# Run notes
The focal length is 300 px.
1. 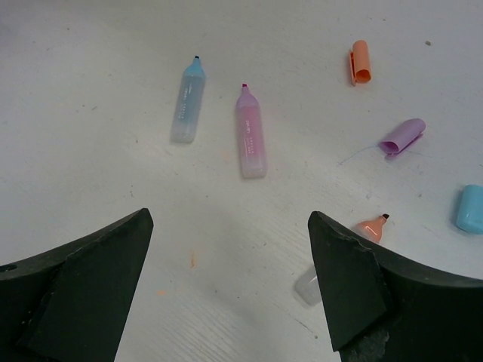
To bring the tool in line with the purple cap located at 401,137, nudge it right.
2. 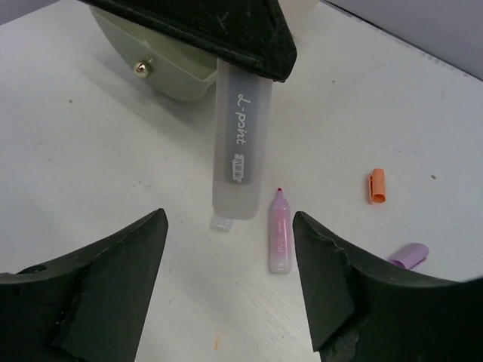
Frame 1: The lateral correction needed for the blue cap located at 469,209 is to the right.
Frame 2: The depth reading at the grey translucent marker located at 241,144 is 13.0 centimeters.
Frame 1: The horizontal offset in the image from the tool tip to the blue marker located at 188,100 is 5.0 centimeters to the left.
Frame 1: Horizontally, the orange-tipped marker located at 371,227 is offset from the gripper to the right.
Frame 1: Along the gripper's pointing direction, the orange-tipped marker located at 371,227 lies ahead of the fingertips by 5.5 centimeters.
